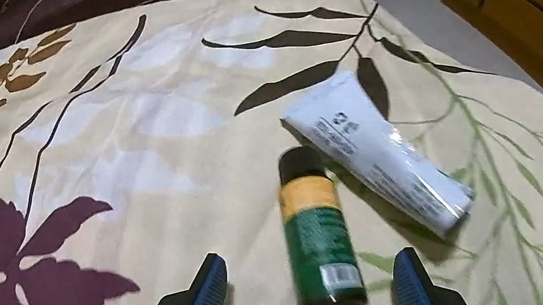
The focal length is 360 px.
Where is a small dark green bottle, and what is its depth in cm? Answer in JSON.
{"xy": [325, 270], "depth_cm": 10.9}
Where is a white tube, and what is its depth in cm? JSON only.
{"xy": [334, 114], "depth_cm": 15.7}
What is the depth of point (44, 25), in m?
1.033
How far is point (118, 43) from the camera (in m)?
0.279
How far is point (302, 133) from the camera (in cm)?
16.8
